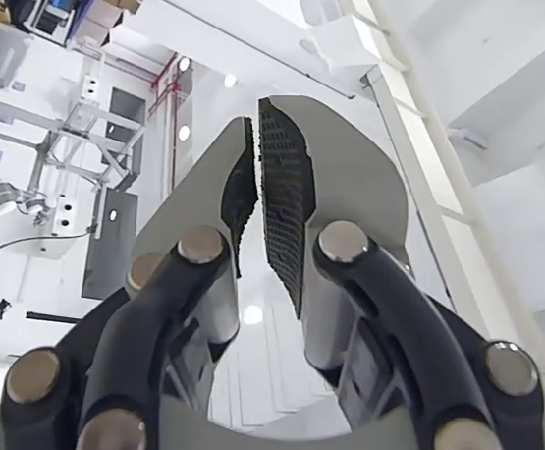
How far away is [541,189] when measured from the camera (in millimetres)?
4894

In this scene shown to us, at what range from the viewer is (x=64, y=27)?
4799 mm

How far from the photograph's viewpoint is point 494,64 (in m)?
5.116

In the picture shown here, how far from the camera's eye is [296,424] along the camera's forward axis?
5.699 m

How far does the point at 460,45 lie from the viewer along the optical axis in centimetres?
545.0
